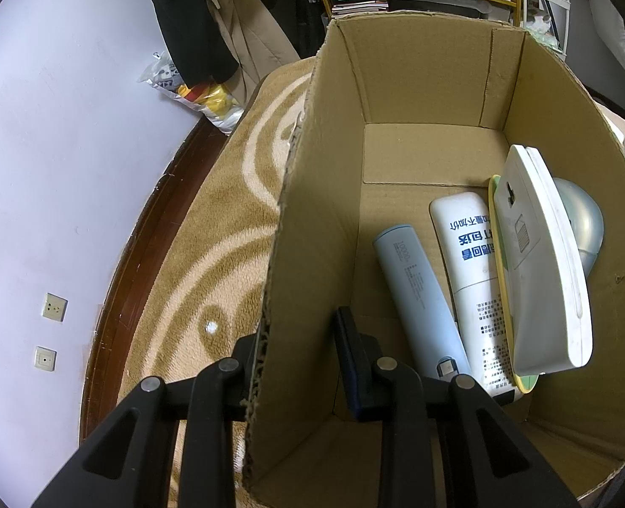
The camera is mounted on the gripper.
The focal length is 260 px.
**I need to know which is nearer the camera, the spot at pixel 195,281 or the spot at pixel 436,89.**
the spot at pixel 436,89

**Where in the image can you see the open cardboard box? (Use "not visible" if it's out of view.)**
309,209

